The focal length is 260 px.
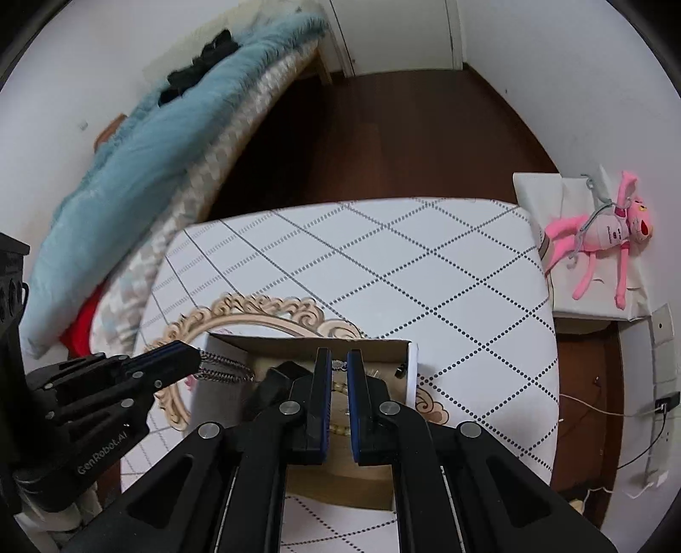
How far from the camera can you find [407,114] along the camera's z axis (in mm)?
1098

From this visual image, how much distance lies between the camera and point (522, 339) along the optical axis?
198 millimetres

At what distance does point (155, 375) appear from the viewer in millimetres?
117

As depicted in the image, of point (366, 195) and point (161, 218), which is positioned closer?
point (161, 218)

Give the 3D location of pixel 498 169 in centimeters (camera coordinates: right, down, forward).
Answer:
(63.4, -47.4, 82.4)

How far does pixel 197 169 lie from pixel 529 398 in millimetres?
698

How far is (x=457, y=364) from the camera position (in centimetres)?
20.9

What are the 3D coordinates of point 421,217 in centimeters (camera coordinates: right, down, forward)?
(9.5, -8.3, 28.4)

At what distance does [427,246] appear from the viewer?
26.6 centimetres

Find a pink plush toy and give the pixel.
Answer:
[605, 238]

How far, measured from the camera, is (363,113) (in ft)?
3.885

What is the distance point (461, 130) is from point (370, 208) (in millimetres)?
1061

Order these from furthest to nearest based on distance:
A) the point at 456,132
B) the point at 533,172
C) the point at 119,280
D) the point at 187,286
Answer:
the point at 456,132, the point at 533,172, the point at 119,280, the point at 187,286

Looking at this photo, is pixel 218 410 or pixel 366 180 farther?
pixel 366 180

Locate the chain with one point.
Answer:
[226, 370]

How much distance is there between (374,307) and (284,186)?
3.128ft

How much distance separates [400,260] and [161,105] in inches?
59.12

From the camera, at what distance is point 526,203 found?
52.1cm

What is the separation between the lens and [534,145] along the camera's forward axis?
0.770 m
